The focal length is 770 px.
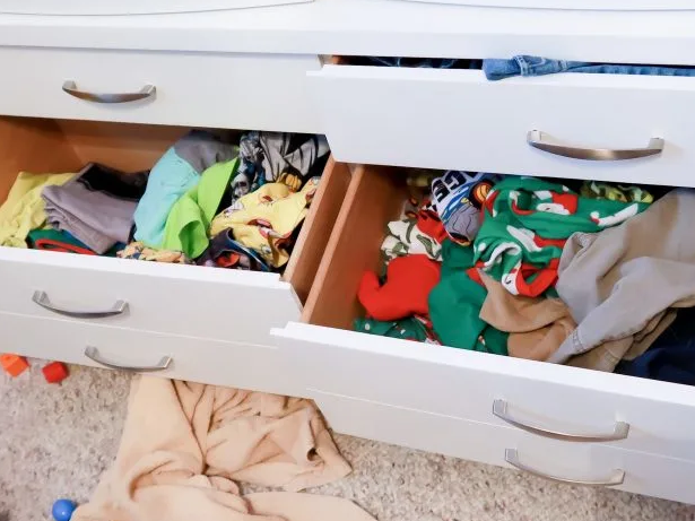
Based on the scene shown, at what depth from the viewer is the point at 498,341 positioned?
909 millimetres

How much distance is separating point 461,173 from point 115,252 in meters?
0.51

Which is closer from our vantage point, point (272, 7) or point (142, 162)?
point (272, 7)

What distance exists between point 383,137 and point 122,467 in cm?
61

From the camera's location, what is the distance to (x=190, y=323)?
975 millimetres

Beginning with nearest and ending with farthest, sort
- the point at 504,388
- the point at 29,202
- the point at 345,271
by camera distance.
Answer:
1. the point at 504,388
2. the point at 345,271
3. the point at 29,202

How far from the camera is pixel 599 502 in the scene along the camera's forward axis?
0.99 meters

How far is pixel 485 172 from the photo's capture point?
0.87 m

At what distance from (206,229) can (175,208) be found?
0.05m

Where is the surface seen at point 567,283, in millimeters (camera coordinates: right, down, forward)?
(245, 25, 845)

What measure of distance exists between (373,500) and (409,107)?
55 centimetres

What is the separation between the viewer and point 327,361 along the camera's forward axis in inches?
32.2

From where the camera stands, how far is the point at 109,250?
1.13 m

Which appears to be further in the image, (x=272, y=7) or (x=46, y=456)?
(x=46, y=456)

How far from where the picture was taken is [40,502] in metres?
1.16

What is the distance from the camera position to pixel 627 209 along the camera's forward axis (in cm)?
86

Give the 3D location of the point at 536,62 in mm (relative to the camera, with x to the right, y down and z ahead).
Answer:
(176, -184, 705)

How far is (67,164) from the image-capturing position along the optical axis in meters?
1.33

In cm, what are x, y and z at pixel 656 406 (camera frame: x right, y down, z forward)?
(27, 13, 68)

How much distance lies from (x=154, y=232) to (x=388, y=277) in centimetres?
32

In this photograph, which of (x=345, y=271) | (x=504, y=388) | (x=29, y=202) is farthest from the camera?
(x=29, y=202)

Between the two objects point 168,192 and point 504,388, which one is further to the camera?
point 168,192

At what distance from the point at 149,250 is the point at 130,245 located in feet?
0.14
